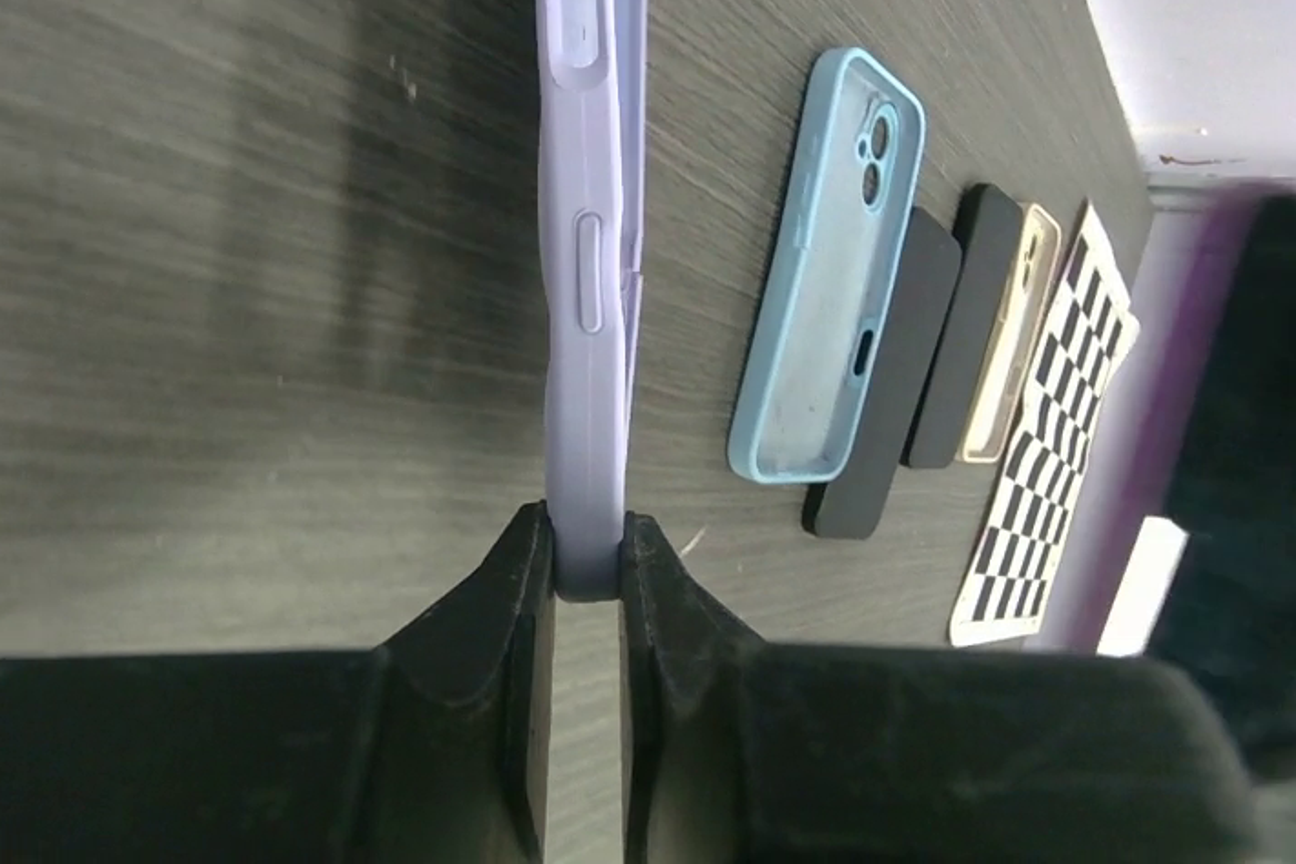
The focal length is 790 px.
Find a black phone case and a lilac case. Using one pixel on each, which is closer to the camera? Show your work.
Black phone case: pixel (844, 504), depth ≈ 35.4 cm
Lilac case: pixel (587, 90), depth ≈ 11.8 cm
Comparison: 11.8 < 35.4
Closer: lilac case
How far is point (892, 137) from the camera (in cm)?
30.6
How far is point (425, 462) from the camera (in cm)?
18.4
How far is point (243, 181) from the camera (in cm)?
13.9
